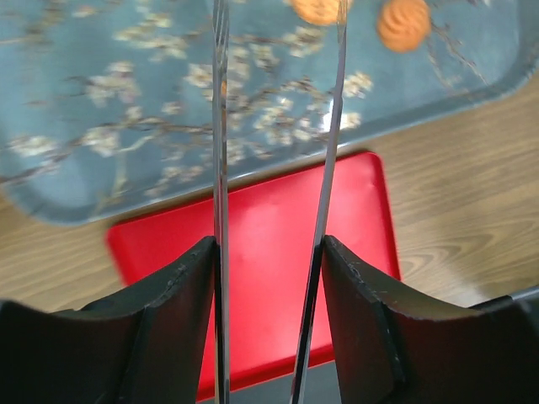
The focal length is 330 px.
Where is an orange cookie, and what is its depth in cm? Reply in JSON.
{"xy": [405, 18], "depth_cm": 25.0}
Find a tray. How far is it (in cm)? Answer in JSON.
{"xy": [105, 79], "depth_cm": 24.9}
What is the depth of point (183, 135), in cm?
26.6
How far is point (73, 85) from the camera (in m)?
0.248
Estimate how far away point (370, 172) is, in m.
0.296
